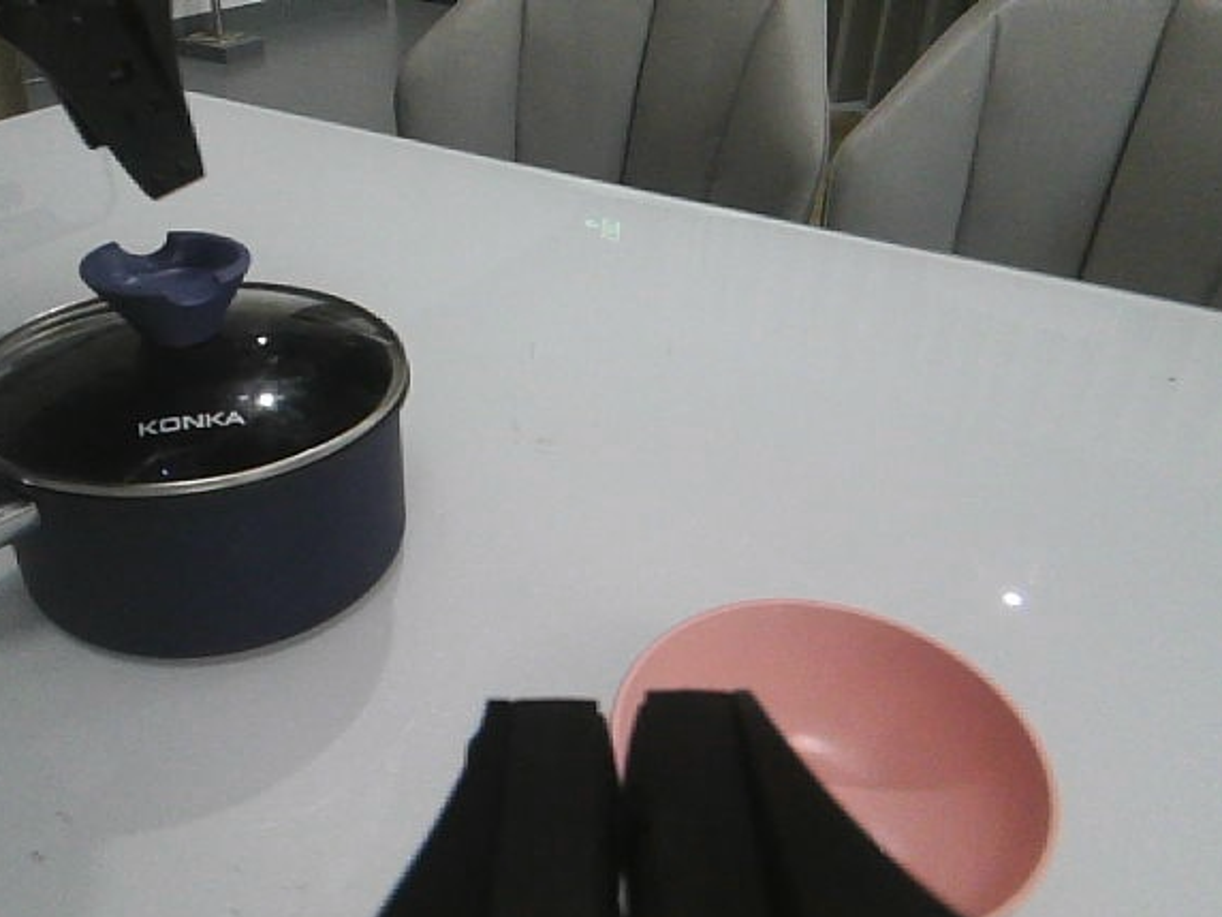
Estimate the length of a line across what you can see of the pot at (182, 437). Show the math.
Real size ~ 17.1 cm
Edges: (93, 643), (258, 286)
Size in the image = sqrt((258 - 93)**2 + (643 - 286)**2) = 393 px
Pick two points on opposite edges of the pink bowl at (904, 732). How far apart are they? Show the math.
Real size ~ 13.3 cm
Edges: (652, 647), (1054, 826)
Size in the image = sqrt((1054 - 652)**2 + (826 - 647)**2) = 440 px
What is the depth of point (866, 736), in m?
0.375
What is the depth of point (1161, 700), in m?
0.435
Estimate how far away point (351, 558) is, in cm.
42.9
